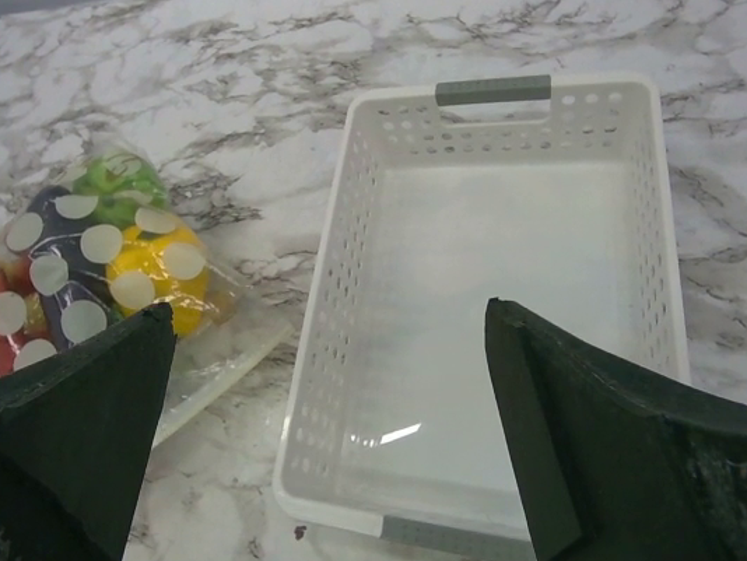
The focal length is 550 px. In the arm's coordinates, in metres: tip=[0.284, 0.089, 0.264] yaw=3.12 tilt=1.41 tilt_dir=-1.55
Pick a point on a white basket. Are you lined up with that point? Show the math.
White basket: at (542, 213)
Where the gripper would land, going straight down: (452, 463)
Offset right in the picture ≈ 0.087 m
Offset up in the picture ≈ 0.173 m
Picture right, in the arm's axes = (cos(yaw), sin(yaw)) = (cos(3.12), sin(3.12)) = (-1.000, 0.022)
Picture up, in the arm's axes = (-sin(yaw), cos(yaw)) = (-0.022, -1.000)
Move = offset right * picture right + offset up * picture up = 0.087 * (-1.000, 0.022) + 0.173 * (-0.022, -1.000) = (-0.091, -0.171) m
Target = tip + move = (0.284, 0.089) + (-0.091, -0.171) = (0.193, -0.082) m
Length of the move = sqrt((-0.091)^2 + (-0.171)^2) = 0.194 m
Lined up (within 0.02 m)? 0.194 >= 0.02, so no
